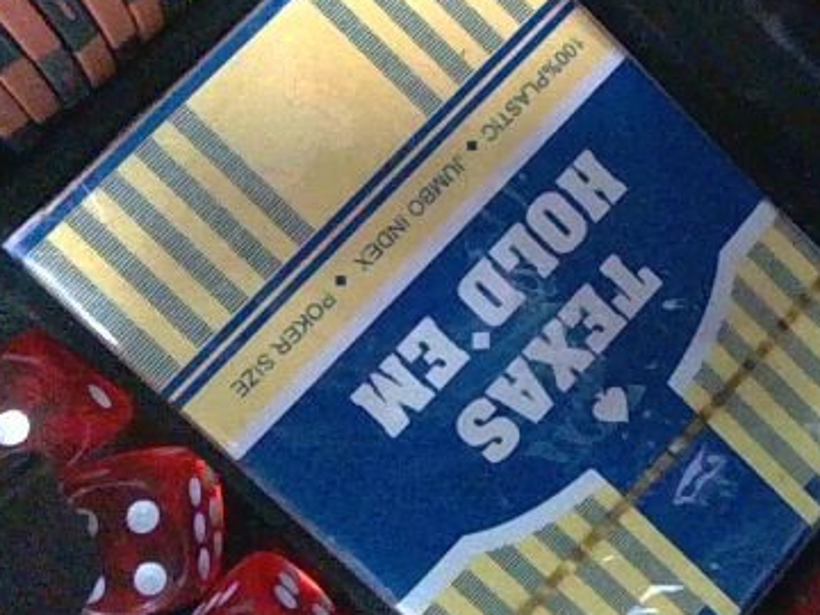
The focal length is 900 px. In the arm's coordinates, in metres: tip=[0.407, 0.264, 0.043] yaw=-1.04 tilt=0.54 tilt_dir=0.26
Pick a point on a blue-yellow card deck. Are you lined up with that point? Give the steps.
Blue-yellow card deck: at (424, 253)
Where the gripper would land: (486, 488)
Gap right in the picture ~ -0.008 m
Gap up in the picture ~ 0.027 m
Picture right, in the arm's axes = (cos(yaw), sin(yaw)) = (cos(-1.04), sin(-1.04)) = (0.506, -0.862)
Picture up, in the arm's axes = (-sin(yaw), cos(yaw)) = (0.862, 0.506)
Move = gap right * picture right + gap up * picture up = -0.008 * (0.506, -0.862) + 0.027 * (0.862, 0.506) = (0.019, 0.021) m
New position = tip + move = (0.407, 0.264) + (0.019, 0.021) = (0.426, 0.285) m
Length of the move = sqrt(0.019**2 + 0.021**2) = 0.028 m
Lined up (within 0.02 m)? 0.028 >= 0.02, so no
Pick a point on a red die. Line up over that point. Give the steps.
Red die: at (35, 397)
Where the gripper would land: (486, 488)
Gap right in the picture ~ -0.050 m
Gap up in the picture ~ 0.010 m
Picture right, in the arm's axes = (cos(yaw), sin(yaw)) = (cos(-1.04), sin(-1.04)) = (0.506, -0.862)
Picture up, in the arm's axes = (-sin(yaw), cos(yaw)) = (0.862, 0.506)
Move = gap right * picture right + gap up * picture up = -0.050 * (0.506, -0.862) + 0.010 * (0.862, 0.506) = (-0.017, 0.048) m
New position = tip + move = (0.407, 0.264) + (-0.017, 0.048) = (0.390, 0.312) m
Length of the move = sqrt((-0.017)**2 + 0.048**2) = 0.051 m
Lined up to begin with (within 0.02 m)? 0.051 >= 0.02, so no
